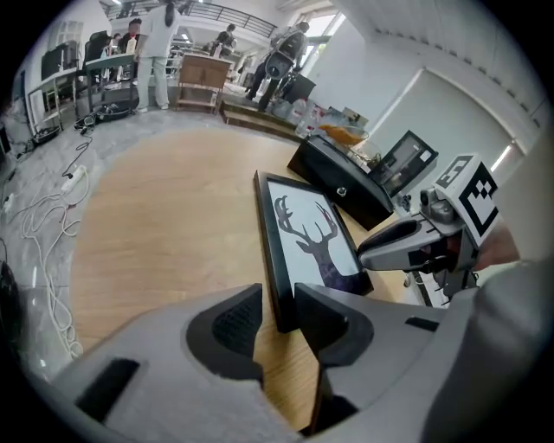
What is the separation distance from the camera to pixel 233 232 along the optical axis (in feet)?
0.431

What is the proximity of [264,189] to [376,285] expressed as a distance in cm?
24.1

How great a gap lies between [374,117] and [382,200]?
97.16 inches

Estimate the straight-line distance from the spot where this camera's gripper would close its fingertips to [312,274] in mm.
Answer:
34

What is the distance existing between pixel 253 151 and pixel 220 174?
113 mm

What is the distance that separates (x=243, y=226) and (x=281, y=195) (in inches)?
3.02

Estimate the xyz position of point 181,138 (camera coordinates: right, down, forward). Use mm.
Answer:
(-174, -150, 186)

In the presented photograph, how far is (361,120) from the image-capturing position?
1641 millimetres

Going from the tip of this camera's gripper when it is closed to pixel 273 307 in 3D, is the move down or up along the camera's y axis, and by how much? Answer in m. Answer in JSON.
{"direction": "down", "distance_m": 0.025}

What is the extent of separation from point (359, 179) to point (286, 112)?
2515mm

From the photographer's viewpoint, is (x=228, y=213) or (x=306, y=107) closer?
(x=228, y=213)

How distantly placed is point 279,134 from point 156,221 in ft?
7.268

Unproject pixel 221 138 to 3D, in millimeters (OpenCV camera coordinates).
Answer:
(-113, -167, 233)

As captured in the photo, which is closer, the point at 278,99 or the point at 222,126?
the point at 222,126

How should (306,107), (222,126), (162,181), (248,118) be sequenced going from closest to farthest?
(162,181) < (222,126) < (248,118) < (306,107)

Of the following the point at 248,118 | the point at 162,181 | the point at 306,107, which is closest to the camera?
the point at 162,181

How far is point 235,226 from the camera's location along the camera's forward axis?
0.449 ft

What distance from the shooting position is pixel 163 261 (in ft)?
0.283

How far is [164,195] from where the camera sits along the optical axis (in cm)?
11.8

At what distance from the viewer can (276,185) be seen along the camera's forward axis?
0.198m

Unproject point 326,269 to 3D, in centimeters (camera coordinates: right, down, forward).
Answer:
(5.6, 5.6, 13.4)

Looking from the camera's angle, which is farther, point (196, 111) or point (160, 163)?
point (196, 111)

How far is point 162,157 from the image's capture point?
145 mm

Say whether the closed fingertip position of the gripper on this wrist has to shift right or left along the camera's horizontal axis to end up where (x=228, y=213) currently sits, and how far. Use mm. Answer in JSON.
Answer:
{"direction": "left", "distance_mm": 61}

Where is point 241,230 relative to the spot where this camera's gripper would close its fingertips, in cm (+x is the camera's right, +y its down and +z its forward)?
(-4.5, -4.1, 2.7)

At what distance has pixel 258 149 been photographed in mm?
266

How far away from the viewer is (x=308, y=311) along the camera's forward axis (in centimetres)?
8.0
